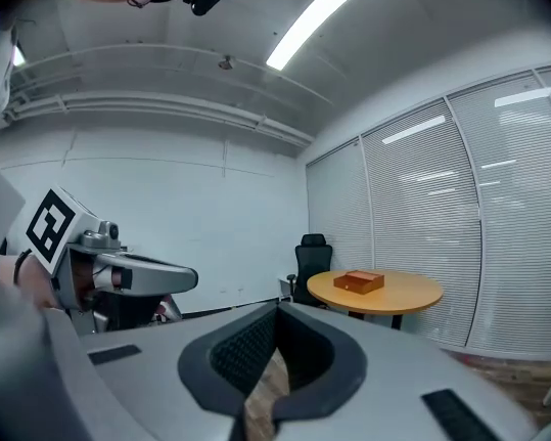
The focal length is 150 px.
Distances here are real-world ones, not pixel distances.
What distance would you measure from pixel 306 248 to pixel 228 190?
1422 mm

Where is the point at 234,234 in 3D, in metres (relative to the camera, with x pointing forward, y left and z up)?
(2.237, 0.605, -0.208)

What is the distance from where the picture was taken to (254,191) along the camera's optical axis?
96.41 inches

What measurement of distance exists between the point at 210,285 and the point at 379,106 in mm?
3263

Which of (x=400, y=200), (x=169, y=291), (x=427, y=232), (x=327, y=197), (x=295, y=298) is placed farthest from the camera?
(x=327, y=197)

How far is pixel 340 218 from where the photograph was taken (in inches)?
79.74

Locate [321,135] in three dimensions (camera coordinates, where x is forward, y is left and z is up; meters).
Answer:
(2.350, -0.754, 1.430)

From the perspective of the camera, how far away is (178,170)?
6.404 feet

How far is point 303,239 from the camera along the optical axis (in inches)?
86.08

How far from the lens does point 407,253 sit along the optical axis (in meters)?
1.222

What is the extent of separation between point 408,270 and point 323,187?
1638 mm

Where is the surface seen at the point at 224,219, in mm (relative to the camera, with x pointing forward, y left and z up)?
(2194, 743, 18)

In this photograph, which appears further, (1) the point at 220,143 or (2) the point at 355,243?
(1) the point at 220,143

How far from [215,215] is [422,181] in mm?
2515

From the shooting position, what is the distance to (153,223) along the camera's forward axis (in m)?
1.745

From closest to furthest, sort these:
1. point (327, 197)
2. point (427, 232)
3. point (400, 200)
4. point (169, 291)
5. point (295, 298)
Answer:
point (169, 291) < point (427, 232) < point (400, 200) < point (295, 298) < point (327, 197)

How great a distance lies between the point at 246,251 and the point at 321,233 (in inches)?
44.84

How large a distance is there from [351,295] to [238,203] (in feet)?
6.419

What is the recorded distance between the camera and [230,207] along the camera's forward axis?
225.4 cm

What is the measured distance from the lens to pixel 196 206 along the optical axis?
2.032 m

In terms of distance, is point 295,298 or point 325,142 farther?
point 325,142

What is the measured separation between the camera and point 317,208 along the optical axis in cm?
244.2
